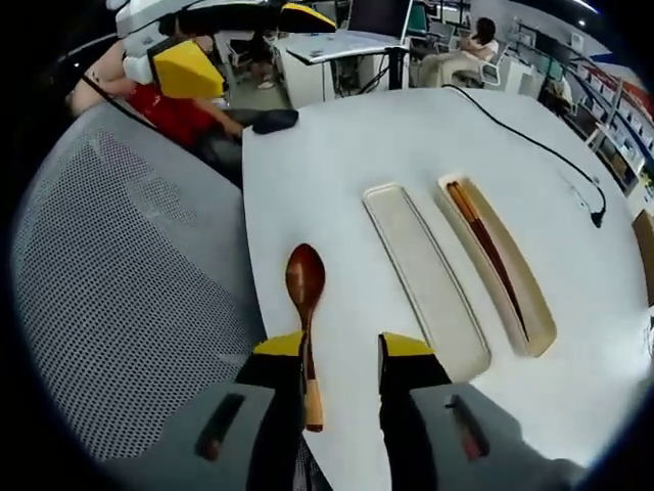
Operator: Tell me which of the point at (211, 297) and the point at (362, 184) is more distant from the lens. Reply in plain English.
Robot: Farther: the point at (362, 184)
Operator: Range to the point at (180, 183)? Reply in plain English.
Robot: The depth is 19.3 cm.
Operator: camera to the point at (432, 136) distance pls
Reply in plain English.
Robot: 32.4 cm from the camera.
Operator: Seen from the camera, which is farther off, the point at (497, 248) or the point at (335, 155)? Reply in plain English.
Robot: That would be the point at (335, 155).
